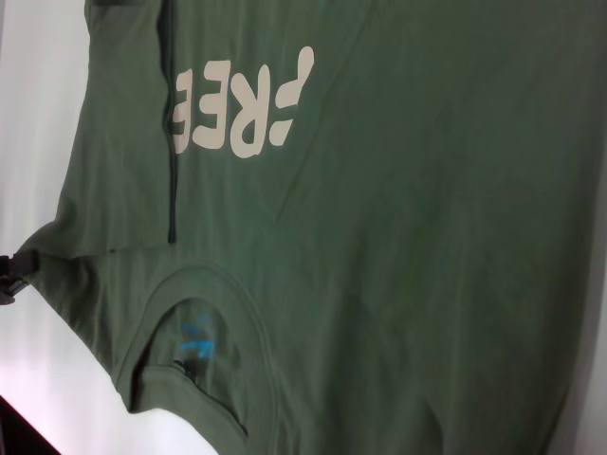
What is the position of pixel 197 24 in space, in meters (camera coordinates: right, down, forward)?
(-0.073, -0.136, 0.381)

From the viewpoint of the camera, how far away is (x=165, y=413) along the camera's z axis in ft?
1.283

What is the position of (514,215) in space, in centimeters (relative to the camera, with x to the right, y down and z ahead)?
(7.3, -0.5, 20.5)

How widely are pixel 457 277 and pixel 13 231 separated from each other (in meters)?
0.661

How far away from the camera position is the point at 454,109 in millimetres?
222

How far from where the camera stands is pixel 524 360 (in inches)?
7.89

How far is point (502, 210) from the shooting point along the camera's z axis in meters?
0.209

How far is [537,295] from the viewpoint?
19.8 cm

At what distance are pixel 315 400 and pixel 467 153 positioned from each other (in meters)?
0.137

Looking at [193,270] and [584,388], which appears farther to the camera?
[193,270]

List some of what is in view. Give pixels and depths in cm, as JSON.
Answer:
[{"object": "shirt", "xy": [379, 238], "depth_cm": 24.9}]

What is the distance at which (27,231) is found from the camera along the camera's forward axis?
676 millimetres

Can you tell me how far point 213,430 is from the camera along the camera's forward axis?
0.341 m

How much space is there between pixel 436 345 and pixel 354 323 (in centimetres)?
4.4

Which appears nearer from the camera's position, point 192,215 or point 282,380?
point 282,380

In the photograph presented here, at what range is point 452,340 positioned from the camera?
0.221 metres

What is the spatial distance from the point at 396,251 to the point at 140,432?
0.895 feet

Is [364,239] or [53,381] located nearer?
[364,239]
